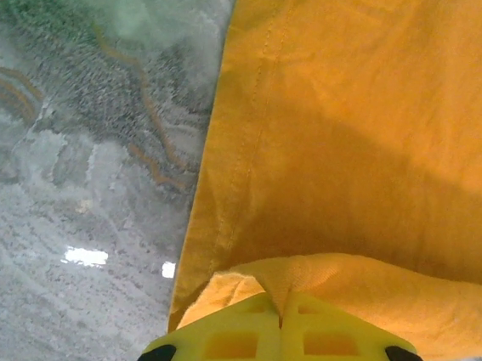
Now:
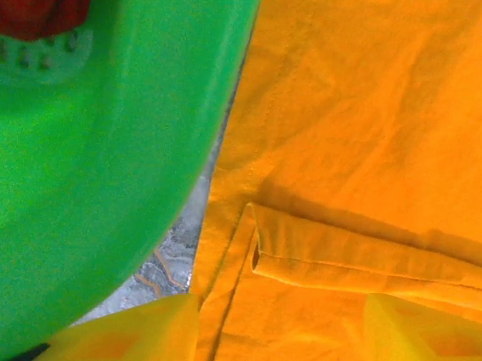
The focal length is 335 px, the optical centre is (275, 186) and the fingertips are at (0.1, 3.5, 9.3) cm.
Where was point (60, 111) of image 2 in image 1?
out of view
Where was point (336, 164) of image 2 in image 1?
[359, 35]
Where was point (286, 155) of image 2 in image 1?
[308, 16]
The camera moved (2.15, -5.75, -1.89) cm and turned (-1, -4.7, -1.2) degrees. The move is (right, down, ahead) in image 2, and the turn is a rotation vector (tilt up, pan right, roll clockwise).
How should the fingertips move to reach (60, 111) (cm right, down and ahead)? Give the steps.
Same point in image 1: out of view, so can't triangulate
Estimated depth ~ 12.5 cm
Right of the camera = (x - centre x) * depth / focal length = (60 - 275) * 12.5 / 335 = -8.0 cm
Down from the camera = (y - centre y) * depth / focal length = (111 - 186) * 12.5 / 335 = -2.8 cm
From the fingertips = (right, down, depth) - fingertips = (-8.0, -2.8, 12.5) - (0.1, 3.5, 9.3) = (-8.1, -6.3, 3.2) cm
Is that point where the fingertips would close? no
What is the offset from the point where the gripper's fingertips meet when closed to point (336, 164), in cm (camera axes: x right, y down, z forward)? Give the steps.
Same point in image 1: (359, 35)
Lens distortion: small
Without the rotation = (359, 35) rotated by (1, 4.7, 1.2) degrees = (393, 26)
Disparity in y = 26 - 164 = -138 px
Pixels from centre = 26 - 186 = -160 px
Depth = (focal length * move down - pixels from centre * move ahead) / disparity = (335 * (-5.75) - (-160) * (-1.89)) / (-138) = (-1926.25 - 302.4) / (-138) = -2228.65 / (-138) = 16.1 cm
Right of the camera = (x - centre x) * depth / focal length = (336 - 275) * 16.1 / 335 = 2.9 cm
Down from the camera = (y - centre y) * depth / focal length = (164 - 186) * 16.1 / 335 = -1.1 cm
From the fingertips = (right, down, depth) - fingertips = (2.9, -1.1, 16.1) - (0.1, 3.5, 9.3) = (2.8, -4.6, 6.8) cm
Is that point where the fingertips would close? no
